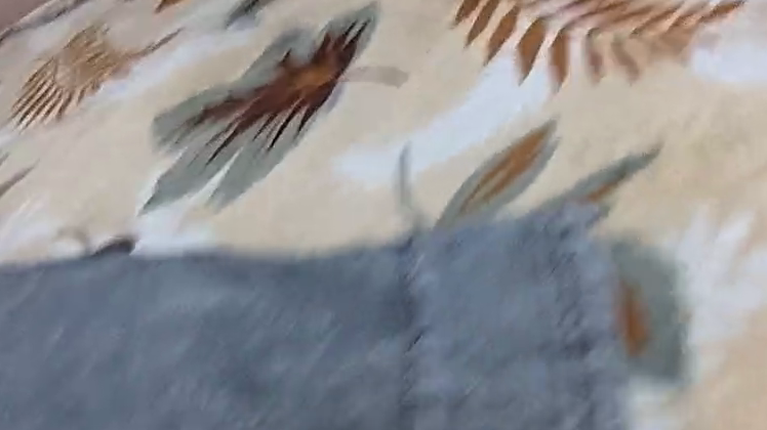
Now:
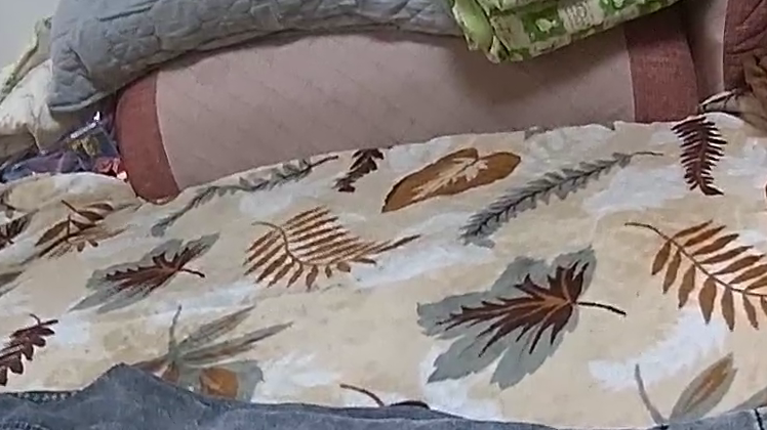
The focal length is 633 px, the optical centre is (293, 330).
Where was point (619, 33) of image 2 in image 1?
out of view
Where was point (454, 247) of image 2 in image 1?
[213, 34]
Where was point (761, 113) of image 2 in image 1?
out of view
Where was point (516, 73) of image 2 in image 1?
out of view
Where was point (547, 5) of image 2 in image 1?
out of view
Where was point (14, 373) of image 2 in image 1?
out of view
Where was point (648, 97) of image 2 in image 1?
out of view
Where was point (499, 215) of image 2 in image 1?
out of view
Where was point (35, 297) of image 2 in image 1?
out of view
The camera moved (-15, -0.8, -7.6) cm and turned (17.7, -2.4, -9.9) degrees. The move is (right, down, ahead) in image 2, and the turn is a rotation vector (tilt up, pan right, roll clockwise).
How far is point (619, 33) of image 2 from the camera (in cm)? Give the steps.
Match in image 1: out of view, so can't triangulate
Depth ≈ 63.9 cm
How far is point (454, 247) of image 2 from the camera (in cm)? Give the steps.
Match in image 1: (213, 34)
Lens distortion: too large to triangulate
Depth ≈ 52.2 cm
